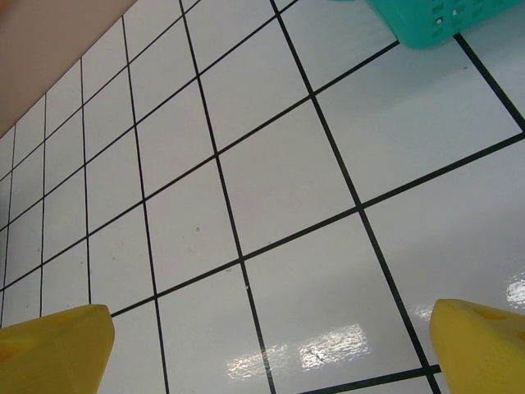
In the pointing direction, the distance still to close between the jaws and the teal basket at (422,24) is 139 millimeters.
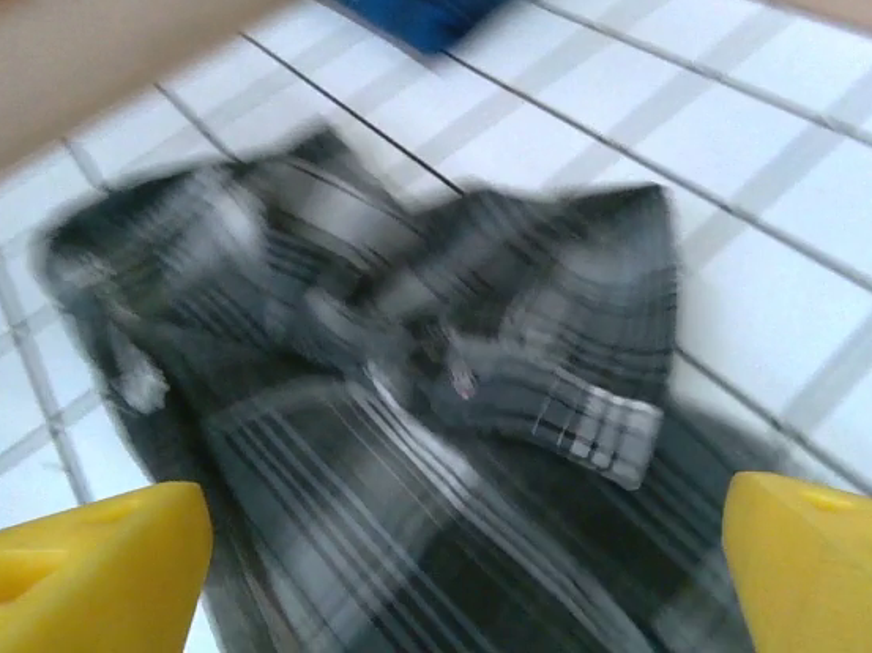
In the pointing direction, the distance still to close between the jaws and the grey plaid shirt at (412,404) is 175 millimeters.
